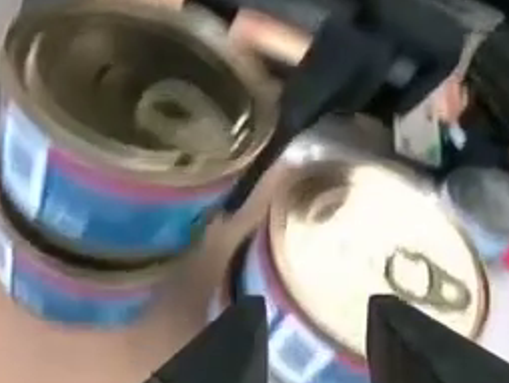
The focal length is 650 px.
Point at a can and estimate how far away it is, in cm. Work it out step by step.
Pixel: (137, 111)
Endpoints: (7, 40), (218, 199)
Apparent size = sqrt((218 - 7)**2 + (199 - 40)**2) = 264 px
Physical size ~ 7.2 cm
Depth = focal length * physical size / apparent size = 650 * 7.2 / 264 = 17.7 cm
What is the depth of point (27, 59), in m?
0.175
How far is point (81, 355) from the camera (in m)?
0.246
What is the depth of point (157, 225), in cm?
18.8
